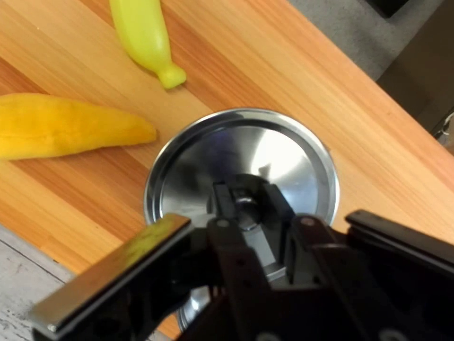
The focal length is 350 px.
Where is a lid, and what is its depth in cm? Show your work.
Location: (244, 140)
Edge pixels: (152, 168), (333, 165)
Apparent size = √((333 - 152)² + (168 - 165)²) = 181 px
Physical size ≈ 9.2 cm
Distance from the camera = focal length × physical size / apparent size = 350 × 9.2 / 181 = 17.8 cm
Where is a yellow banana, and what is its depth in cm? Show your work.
Location: (139, 20)
Edge pixels: (125, 49), (167, 34)
Apparent size = √((167 - 125)² + (49 - 34)²) = 45 px
Physical size ≈ 2.6 cm
Distance from the camera = focal length × physical size / apparent size = 350 × 2.6 / 45 = 20.2 cm
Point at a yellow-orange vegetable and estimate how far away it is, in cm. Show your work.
Location: (33, 124)
Edge pixels: (65, 98), (68, 153)
Apparent size = √((68 - 65)² + (153 - 98)²) = 55 px
Physical size ≈ 3.4 cm
Distance from the camera = focal length × physical size / apparent size = 350 × 3.4 / 55 = 21.6 cm
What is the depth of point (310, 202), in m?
0.183
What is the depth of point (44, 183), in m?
0.258
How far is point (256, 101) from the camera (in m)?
0.229
